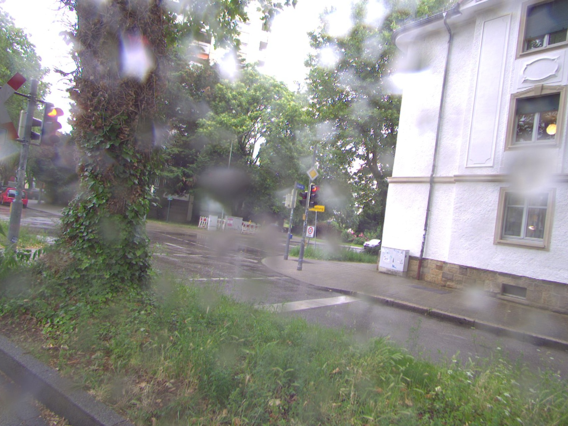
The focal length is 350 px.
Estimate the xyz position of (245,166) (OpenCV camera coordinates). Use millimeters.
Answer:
(-3762, -4487, 35432)

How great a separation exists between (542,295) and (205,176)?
28783mm

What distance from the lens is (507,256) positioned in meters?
10.7

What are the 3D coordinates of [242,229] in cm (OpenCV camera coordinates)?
(-420, 163, 3619)

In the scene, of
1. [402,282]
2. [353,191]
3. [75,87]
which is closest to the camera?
[75,87]

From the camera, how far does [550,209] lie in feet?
32.7

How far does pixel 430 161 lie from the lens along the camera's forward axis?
44.1 ft

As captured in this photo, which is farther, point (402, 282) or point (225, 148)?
point (225, 148)

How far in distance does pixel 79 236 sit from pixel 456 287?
37.5ft

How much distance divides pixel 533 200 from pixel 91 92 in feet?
40.1

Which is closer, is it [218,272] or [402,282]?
[218,272]

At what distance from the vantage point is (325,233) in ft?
178

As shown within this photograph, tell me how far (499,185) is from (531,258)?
7.97 ft

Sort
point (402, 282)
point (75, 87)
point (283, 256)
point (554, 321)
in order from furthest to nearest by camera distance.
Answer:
point (283, 256) > point (402, 282) > point (554, 321) > point (75, 87)

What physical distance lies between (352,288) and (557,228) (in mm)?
6273

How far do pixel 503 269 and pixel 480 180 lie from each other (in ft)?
9.65

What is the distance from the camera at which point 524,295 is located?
407 inches

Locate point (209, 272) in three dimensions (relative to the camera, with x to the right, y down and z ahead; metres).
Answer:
(-2.01, 1.57, 9.67)

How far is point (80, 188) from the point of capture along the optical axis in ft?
138

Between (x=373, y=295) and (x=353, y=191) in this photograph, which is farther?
(x=353, y=191)

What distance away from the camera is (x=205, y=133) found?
32.8 m

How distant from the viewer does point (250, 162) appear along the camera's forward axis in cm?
3356

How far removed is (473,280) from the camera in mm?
11320
